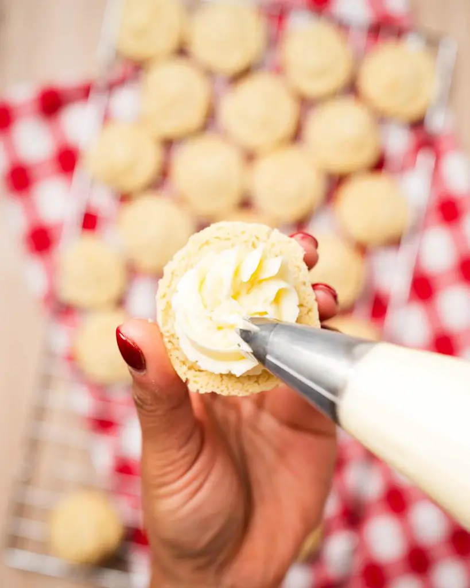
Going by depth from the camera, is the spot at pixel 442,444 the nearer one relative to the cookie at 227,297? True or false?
true

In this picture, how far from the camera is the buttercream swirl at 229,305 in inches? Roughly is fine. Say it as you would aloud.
ten inches

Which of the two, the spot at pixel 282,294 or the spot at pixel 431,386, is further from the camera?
the spot at pixel 282,294

